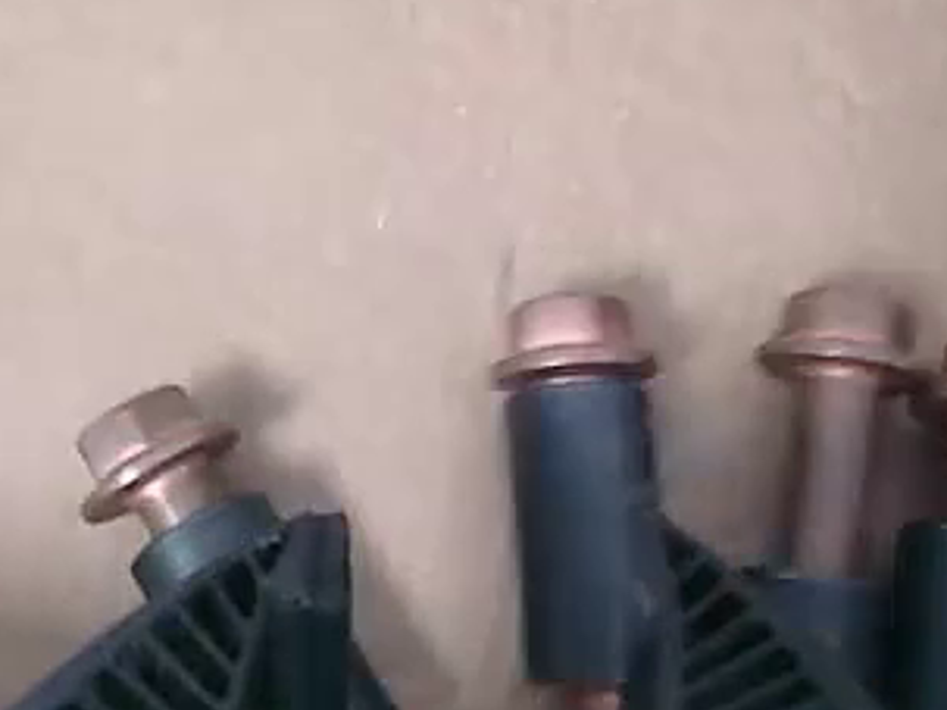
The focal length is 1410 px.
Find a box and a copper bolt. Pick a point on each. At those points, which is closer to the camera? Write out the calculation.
Box: at (14, 1), depth: about 19.0 cm
Copper bolt: at (839, 345), depth: about 16.4 cm
Compare the depths: 16.4 < 19.0
Closer to the camera: copper bolt
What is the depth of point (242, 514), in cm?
16.3
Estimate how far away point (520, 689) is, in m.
0.169
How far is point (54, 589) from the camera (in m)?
0.171
